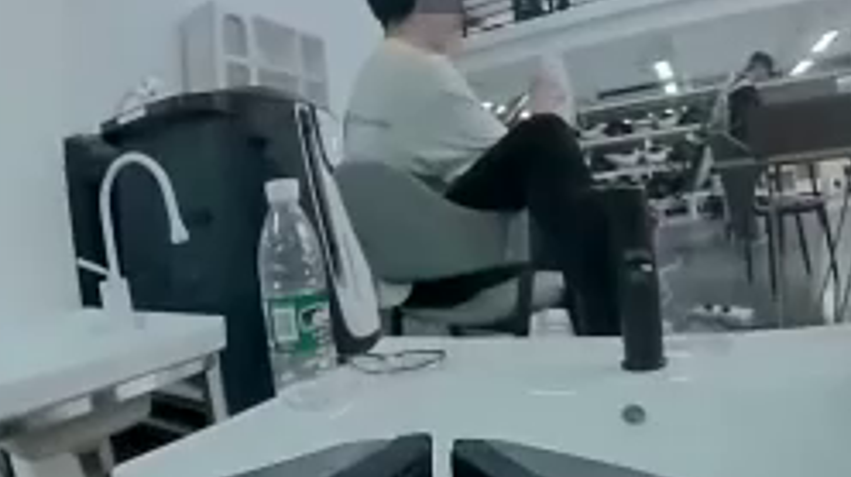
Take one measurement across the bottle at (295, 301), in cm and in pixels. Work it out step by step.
True span ≈ 19.3 cm
Edge pixels: (278, 179), (307, 379)
Apparent span = √((307 − 278)² + (379 − 179)²) = 202 px
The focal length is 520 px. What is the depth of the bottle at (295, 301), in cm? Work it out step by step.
Depth = focal length × true span ÷ apparent span = 520 × 19.3 ÷ 202 = 49.7 cm
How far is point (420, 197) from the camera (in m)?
0.95
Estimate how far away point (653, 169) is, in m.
5.59
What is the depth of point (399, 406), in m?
0.46
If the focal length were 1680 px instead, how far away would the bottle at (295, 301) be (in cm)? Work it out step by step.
Depth = focal length × true span ÷ apparent span = 1680 × 19.3 ÷ 202 = 160.5 cm
